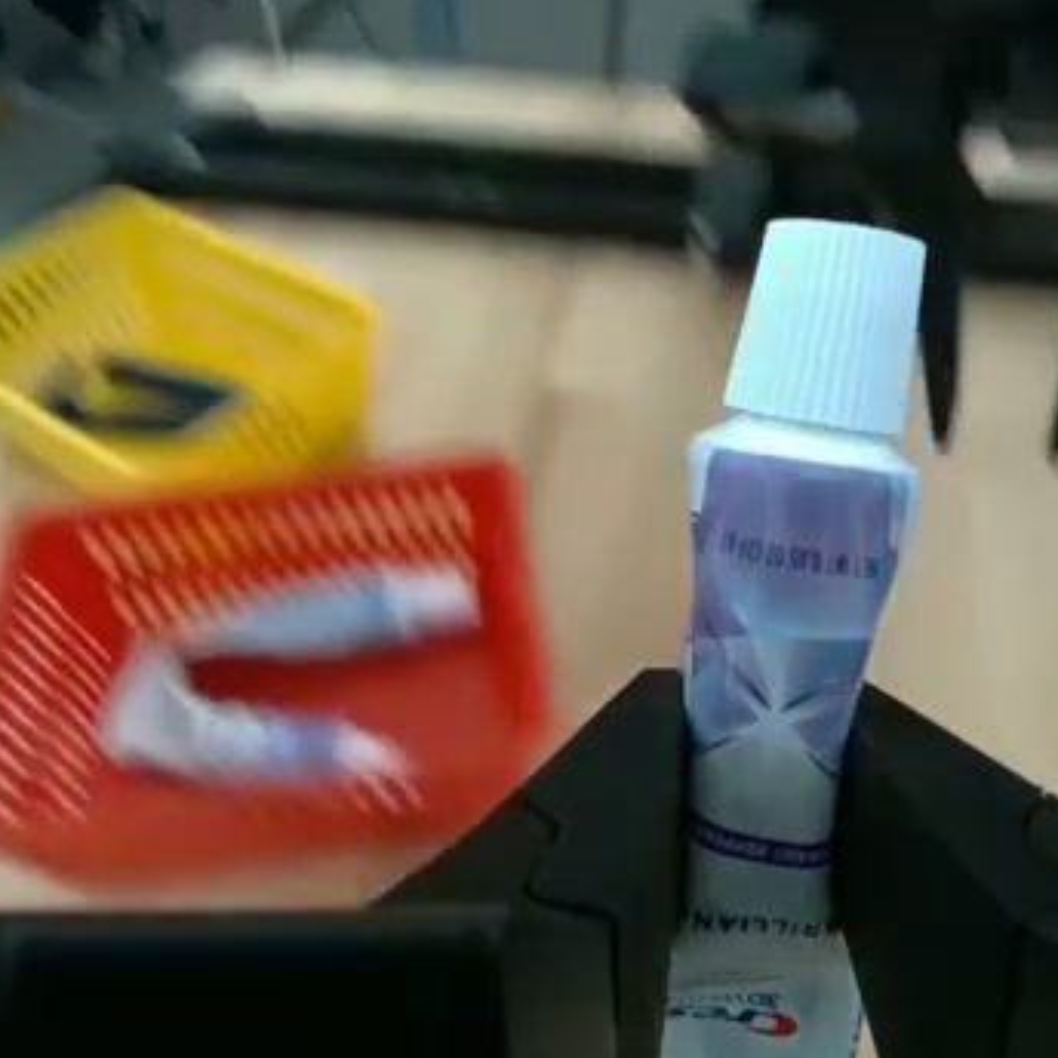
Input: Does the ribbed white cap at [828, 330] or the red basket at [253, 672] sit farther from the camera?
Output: the red basket
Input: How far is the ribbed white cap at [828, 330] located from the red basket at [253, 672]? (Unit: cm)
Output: ~28.4 centimetres
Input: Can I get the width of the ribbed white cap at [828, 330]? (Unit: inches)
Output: ~0.6 inches
